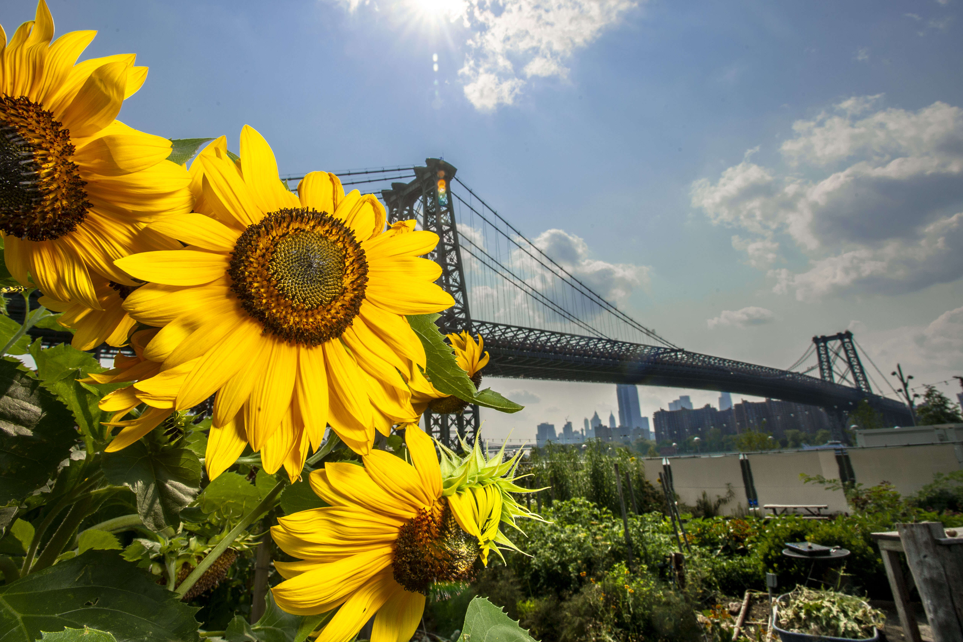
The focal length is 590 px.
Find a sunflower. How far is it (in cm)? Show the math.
Position in the image: (287, 305)
Edge pixels: (192, 166), (397, 421)
Span in the image = sqrt((397 - 192)**2 + (421 - 166)**2) = 327 px
True span ~ 17.4 cm
Distance from the camera = focal length * true span / span in the image = 590 * 17.4 / 327 = 31.4 cm
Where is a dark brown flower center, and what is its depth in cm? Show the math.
Position in the image: (299, 275)
Edge pixels: (247, 227), (351, 320)
Span in the image = sqrt((351 - 247)**2 + (320 - 227)**2) = 140 px
True span ~ 7.6 cm
Distance from the camera = focal length * true span / span in the image = 590 * 7.6 / 140 = 32.0 cm
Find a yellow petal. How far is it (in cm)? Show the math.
Position in the image: (330, 582)
Edge pixels: (278, 605), (393, 554)
Span in the image = sqrt((393 - 278)**2 + (605 - 554)**2) = 126 px
True span ~ 7.4 cm
Distance from the camera = focal length * true span / span in the image = 590 * 7.4 / 126 = 34.7 cm
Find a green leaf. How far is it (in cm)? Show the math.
Position in the image: (451, 368)
Edge pixels: (407, 317), (508, 412)
Span in the image = sqrt((508 - 407)**2 + (412 - 317)**2) = 139 px
True span ~ 8.2 cm
Distance from the camera = focal length * true span / span in the image = 590 * 8.2 / 139 = 34.8 cm
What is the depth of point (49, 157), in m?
0.272
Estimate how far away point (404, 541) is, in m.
0.401
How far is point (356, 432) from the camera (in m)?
0.314
